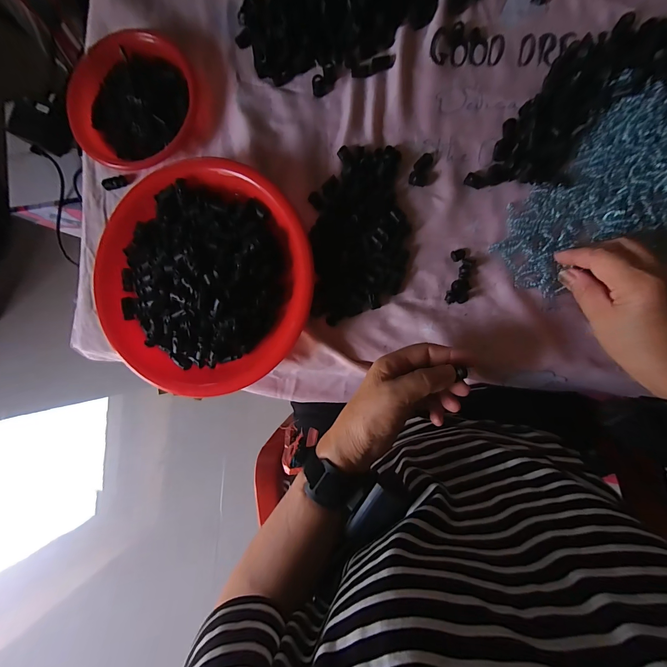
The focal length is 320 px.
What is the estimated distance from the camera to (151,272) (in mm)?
369

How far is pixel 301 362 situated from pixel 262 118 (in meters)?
0.292

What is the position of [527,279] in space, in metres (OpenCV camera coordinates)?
(0.209, -0.058, 0.345)

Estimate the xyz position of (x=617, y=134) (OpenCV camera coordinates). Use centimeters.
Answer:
(28.8, -20.2, 32.4)

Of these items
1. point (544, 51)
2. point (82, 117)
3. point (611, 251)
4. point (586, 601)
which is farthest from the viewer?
point (82, 117)

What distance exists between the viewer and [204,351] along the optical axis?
0.362 meters

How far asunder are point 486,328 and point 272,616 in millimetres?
328

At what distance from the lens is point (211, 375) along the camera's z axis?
369 millimetres

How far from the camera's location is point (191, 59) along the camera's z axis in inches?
15.61

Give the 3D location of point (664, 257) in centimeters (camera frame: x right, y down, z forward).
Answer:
(34.0, -7.8, 32.9)

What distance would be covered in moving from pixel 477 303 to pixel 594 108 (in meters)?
0.221

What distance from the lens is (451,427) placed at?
1.242ft

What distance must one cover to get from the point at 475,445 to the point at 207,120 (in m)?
0.485

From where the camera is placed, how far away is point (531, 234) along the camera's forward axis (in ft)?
1.127

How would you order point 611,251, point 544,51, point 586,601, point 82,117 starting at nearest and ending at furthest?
point 586,601 → point 611,251 → point 544,51 → point 82,117

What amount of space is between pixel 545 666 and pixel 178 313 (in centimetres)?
38.7

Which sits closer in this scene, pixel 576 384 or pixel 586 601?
pixel 586 601

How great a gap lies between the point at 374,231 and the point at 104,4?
443mm

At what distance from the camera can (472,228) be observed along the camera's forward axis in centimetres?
35.7

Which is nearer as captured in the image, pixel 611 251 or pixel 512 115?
pixel 611 251

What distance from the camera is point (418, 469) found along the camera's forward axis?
0.318m

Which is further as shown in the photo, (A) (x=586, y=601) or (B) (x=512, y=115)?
(B) (x=512, y=115)

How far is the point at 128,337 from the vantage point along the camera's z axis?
1.243 ft
